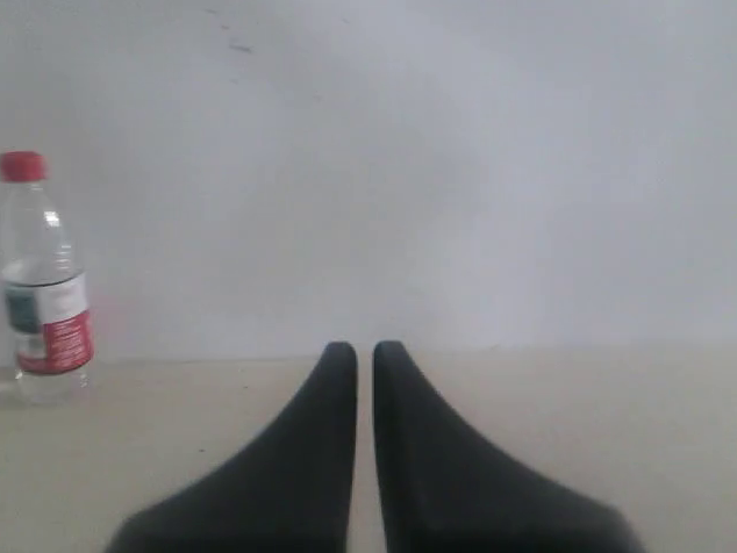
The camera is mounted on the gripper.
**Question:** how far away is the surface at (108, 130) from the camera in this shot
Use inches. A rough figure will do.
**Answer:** 20 in

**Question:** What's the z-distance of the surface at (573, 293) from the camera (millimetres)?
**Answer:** 704 mm

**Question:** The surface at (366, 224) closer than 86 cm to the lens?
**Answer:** yes

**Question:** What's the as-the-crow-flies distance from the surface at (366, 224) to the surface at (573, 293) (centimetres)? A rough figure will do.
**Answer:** 28 cm

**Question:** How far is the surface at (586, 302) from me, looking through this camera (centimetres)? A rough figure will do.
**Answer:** 71 cm

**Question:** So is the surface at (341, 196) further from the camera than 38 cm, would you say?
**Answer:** yes

